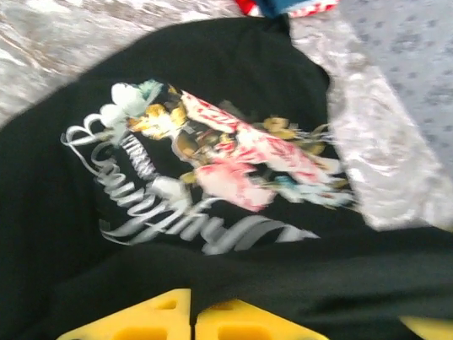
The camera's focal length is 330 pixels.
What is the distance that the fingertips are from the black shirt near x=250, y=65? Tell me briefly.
Close to 35.6 centimetres.
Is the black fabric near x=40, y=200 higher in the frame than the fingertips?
Yes.
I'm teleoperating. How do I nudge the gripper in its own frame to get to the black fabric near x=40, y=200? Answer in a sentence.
In gripper coordinates, the offset from the fingertips to the black fabric near x=40, y=200 is 10.7 centimetres left, 4.0 centimetres down and 13.6 centimetres forward.
